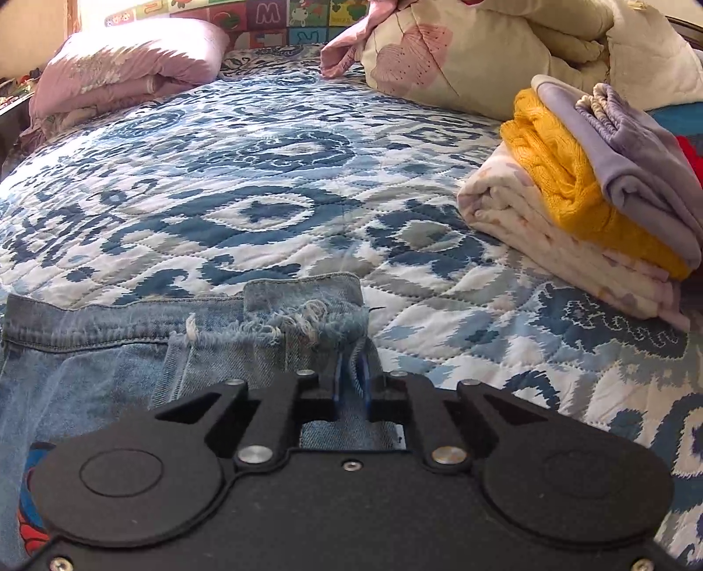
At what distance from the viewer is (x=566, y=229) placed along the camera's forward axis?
0.19 m

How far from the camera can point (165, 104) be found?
2.058 ft

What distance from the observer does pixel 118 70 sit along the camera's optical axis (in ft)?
1.89

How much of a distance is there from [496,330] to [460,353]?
3.3cm

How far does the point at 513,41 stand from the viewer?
397mm

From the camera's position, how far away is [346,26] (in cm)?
106.6

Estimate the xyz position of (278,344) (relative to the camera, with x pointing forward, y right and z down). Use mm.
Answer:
(153, -36, 29)

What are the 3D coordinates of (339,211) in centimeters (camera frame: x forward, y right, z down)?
(26.4, -1.1, -5.9)

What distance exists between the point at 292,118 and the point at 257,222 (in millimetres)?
307

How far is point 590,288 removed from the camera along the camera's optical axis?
21.6 cm

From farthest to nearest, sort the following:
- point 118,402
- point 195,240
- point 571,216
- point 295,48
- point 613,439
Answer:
point 295,48
point 195,240
point 571,216
point 118,402
point 613,439

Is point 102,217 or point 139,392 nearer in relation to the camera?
point 139,392

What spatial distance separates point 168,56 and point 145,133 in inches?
15.47

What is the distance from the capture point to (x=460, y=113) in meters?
0.57

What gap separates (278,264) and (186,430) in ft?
0.53

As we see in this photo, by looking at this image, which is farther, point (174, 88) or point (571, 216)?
point (174, 88)

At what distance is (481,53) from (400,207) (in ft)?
1.39

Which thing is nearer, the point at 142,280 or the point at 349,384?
the point at 349,384

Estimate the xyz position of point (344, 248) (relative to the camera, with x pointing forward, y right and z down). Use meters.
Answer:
(0.232, -0.006, -0.025)

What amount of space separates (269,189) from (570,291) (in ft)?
0.90

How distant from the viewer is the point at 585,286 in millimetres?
219

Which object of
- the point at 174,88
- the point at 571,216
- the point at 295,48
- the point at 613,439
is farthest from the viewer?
the point at 295,48

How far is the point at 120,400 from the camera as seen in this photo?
12.9 cm
